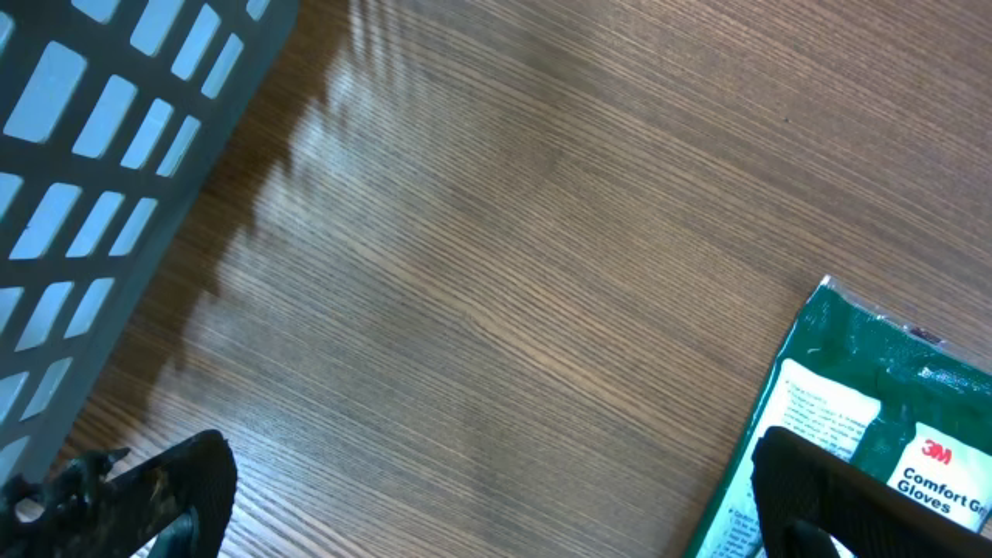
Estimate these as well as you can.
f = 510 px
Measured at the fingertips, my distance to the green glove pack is 9.6 inches.
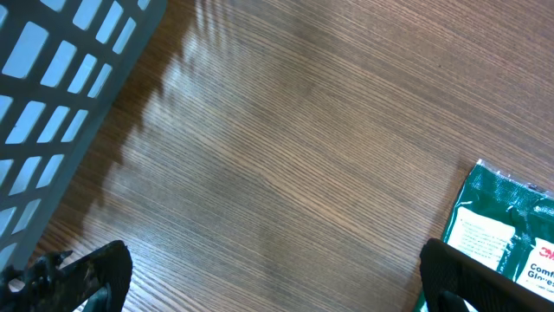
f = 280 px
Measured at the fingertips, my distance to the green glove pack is 9.9 inches.
